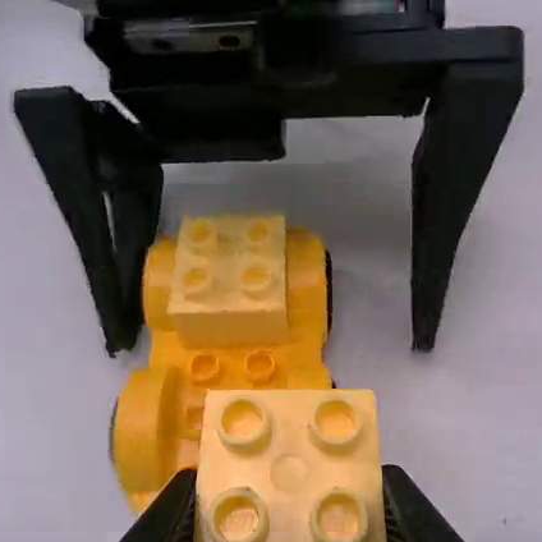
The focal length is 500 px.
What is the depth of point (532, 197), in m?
0.209
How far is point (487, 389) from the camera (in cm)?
16.2
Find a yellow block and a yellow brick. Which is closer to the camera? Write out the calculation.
Yellow block: pixel (289, 518), depth ≈ 8.0 cm
Yellow brick: pixel (228, 293), depth ≈ 14.2 cm
Comparison: 8.0 < 14.2
Closer: yellow block
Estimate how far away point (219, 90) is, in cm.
15.2
